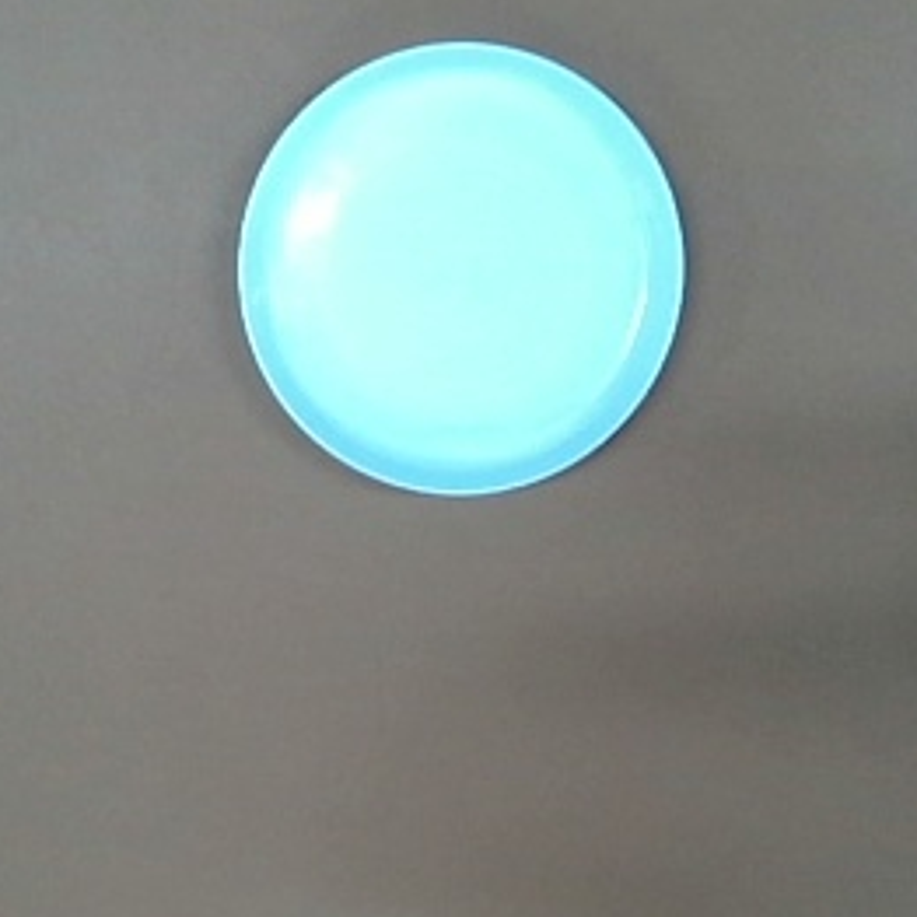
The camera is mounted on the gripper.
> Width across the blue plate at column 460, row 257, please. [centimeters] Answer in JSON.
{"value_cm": 18.6}
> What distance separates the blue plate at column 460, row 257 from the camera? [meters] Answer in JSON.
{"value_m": 0.578}
